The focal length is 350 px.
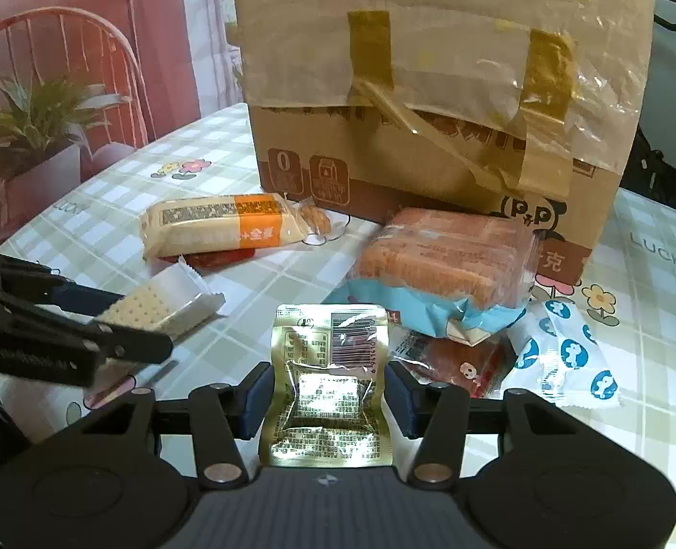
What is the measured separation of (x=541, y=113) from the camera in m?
0.168

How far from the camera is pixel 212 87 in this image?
0.617 m

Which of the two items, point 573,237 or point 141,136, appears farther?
point 141,136

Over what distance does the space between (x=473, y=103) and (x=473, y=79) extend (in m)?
0.016

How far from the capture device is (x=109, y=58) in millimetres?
415

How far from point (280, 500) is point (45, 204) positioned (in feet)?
1.996

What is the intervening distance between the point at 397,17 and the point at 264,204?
6.53 inches

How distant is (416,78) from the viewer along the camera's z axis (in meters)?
0.195

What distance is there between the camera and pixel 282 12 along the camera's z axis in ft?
0.667

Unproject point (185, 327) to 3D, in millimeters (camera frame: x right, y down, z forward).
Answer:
(-95, 33, 208)

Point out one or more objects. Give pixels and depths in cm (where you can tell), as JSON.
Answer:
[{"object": "tape-patched brown cardboard box", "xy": [431, 123]}, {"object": "gold foil snack pouch", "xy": [327, 387], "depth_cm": 12.7}, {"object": "orange-and-cream biscuit pack", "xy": [222, 226], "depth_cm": 24.4}]

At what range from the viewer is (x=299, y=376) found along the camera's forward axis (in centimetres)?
12.8

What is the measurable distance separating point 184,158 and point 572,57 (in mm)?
452

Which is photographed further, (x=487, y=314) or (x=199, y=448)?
(x=487, y=314)

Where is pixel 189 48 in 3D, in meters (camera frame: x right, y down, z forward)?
(-0.272, -0.425, 0.531)

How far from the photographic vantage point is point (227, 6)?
544 millimetres

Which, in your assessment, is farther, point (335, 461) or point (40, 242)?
point (40, 242)

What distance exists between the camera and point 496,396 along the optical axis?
0.167 m
